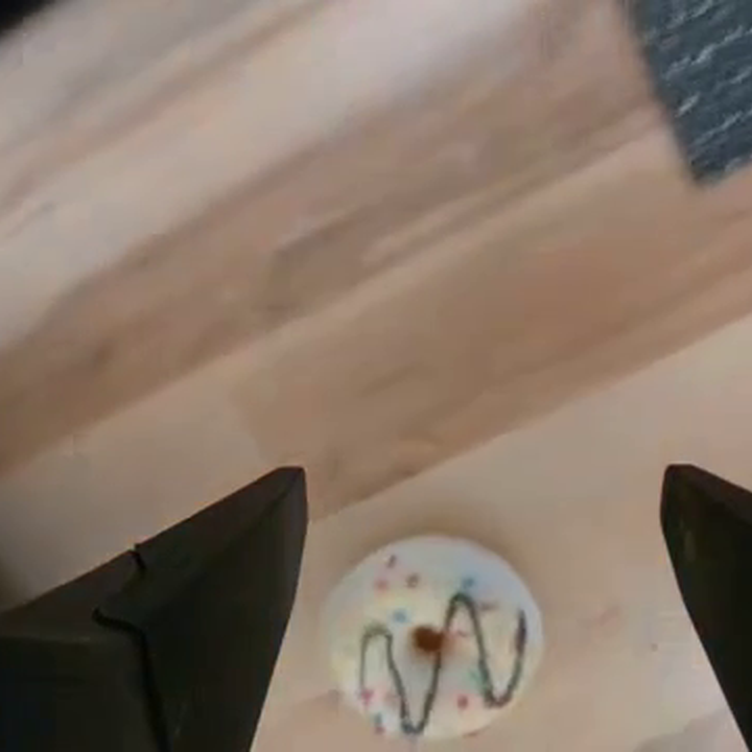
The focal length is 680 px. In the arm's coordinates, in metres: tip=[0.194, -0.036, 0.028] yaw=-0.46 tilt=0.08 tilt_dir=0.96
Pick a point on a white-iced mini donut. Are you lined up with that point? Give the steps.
White-iced mini donut: pixel (435, 636)
Where the gripper would land: (471, 415)
Gap right in the image ≈ -0.009 m
Gap up in the image ≈ -0.061 m
Image right, in the arm's axes = (cos(yaw), sin(yaw)) = (cos(-0.46), sin(-0.46)) = (0.896, -0.444)
Image up, in the arm's axes = (-sin(yaw), cos(yaw)) = (0.444, 0.896)
Move = gap right * image right + gap up * image up = -0.009 * (0.896, -0.444) + (-0.061) * (0.444, 0.896) = (-0.035, -0.051) m
Goal = tip + move = (0.194, -0.036) + (-0.035, -0.051) = (0.159, -0.087) m
Distance to move = sqrt((-0.035)^2 + (-0.051)^2) = 0.062 m
Lined up (within 0.02 m)? 0.062 >= 0.02, so no
